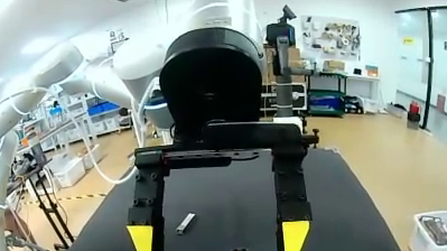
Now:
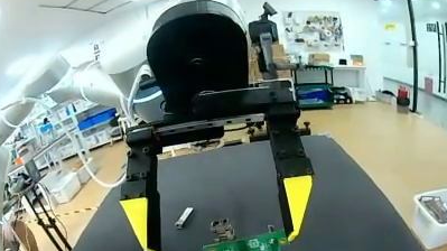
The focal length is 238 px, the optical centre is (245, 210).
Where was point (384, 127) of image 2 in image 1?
[393, 141]
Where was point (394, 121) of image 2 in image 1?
[403, 136]
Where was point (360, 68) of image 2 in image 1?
[374, 80]
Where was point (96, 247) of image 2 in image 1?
[97, 243]
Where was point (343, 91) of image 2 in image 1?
[355, 100]
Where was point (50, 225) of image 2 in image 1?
[52, 210]
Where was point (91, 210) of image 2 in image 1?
[93, 197]
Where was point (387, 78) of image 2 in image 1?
[400, 92]
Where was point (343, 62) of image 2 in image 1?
[358, 71]
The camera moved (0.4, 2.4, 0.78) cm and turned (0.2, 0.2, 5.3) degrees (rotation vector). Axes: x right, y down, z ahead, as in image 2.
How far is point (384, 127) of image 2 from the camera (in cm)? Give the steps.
Match in image 1: (393, 141)
Lens distortion: too large to triangulate
Depth by eye ≈ 258.8 cm
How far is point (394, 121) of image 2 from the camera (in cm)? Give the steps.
Match in image 1: (403, 136)
Lens distortion: too large to triangulate
Depth by eye ≈ 274.5 cm
